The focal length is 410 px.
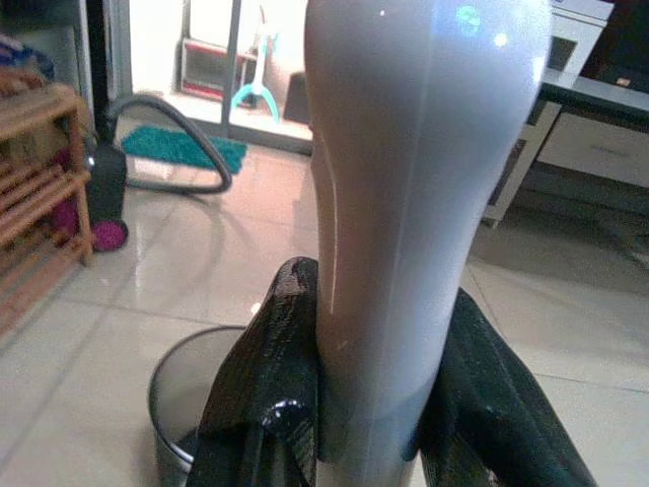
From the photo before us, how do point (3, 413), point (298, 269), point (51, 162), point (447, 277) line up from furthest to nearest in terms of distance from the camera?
1. point (51, 162)
2. point (3, 413)
3. point (298, 269)
4. point (447, 277)

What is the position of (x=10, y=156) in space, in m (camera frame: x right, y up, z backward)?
(-0.678, 0.179, -0.873)

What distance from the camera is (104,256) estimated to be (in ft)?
3.401

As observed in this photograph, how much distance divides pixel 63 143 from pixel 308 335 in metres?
1.129

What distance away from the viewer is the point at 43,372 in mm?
770

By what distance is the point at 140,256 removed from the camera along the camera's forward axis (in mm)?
1069

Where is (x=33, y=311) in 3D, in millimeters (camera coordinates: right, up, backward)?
(-621, -149, -862)

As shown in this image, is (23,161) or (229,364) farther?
(23,161)

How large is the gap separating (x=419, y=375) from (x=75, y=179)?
3.212 feet

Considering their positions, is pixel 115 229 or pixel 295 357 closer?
pixel 295 357

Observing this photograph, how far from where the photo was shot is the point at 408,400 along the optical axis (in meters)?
0.062

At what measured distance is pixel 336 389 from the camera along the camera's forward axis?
0.209 ft

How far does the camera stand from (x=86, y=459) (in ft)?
2.207

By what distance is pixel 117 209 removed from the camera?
3.361ft

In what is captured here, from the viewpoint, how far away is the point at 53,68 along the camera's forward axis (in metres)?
1.025

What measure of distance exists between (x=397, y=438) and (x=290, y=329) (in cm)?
2.5

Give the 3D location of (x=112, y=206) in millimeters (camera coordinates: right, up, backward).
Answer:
(-530, 85, -1006)

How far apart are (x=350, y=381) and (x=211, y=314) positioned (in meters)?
0.960

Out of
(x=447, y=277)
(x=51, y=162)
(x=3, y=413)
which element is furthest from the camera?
(x=51, y=162)

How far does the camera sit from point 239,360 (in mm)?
62

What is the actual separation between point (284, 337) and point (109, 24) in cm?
165.3

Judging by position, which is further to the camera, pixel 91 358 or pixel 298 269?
pixel 91 358

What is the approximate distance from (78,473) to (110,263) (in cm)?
50.6
